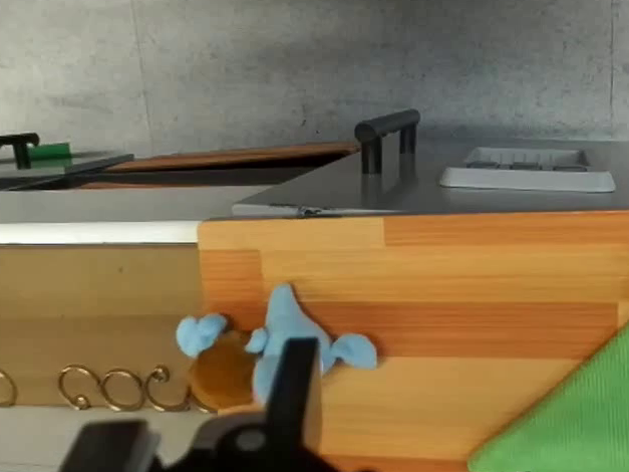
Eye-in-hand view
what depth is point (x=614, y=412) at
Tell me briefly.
37 centimeters from the camera.
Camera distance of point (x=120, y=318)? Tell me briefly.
Close to 58 centimeters.
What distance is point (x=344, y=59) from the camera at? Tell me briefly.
It's roughly 100 centimeters from the lens.
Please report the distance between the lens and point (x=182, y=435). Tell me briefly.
It's about 54 centimeters away.
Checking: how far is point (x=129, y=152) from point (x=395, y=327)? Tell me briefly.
My estimate is 81 centimeters.
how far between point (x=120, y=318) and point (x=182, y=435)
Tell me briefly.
It comes to 10 centimeters.
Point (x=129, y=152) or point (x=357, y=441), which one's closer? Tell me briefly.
Pretty sure it's point (x=357, y=441).
